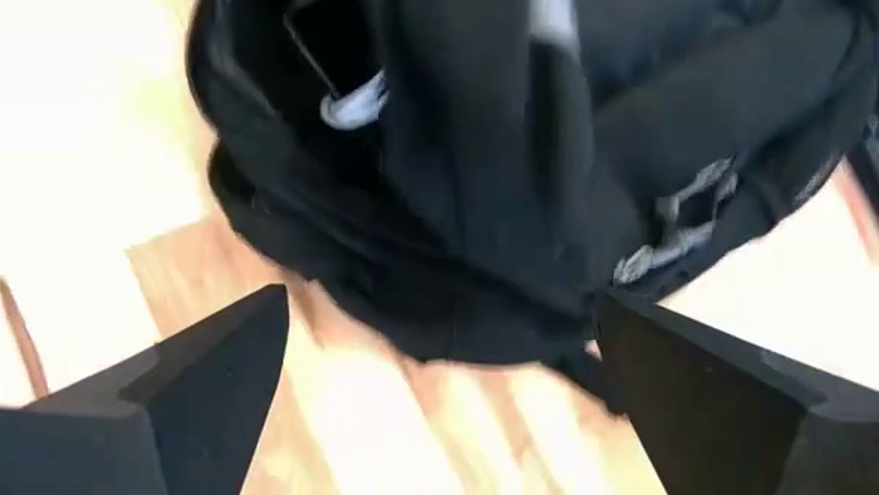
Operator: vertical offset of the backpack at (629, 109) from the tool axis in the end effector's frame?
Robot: 2.5 centimeters up
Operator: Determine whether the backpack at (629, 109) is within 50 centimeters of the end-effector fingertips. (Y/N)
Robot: Y
